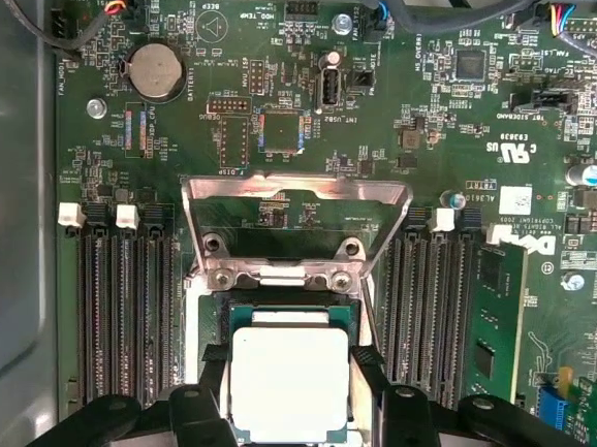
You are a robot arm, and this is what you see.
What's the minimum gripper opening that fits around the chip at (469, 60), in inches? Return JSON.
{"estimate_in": 0.5}

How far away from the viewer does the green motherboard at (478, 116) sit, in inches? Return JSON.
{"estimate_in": 6.5}

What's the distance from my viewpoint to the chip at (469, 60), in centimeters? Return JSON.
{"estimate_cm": 16.3}

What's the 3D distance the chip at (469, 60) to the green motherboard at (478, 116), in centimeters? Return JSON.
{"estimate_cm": 2.3}

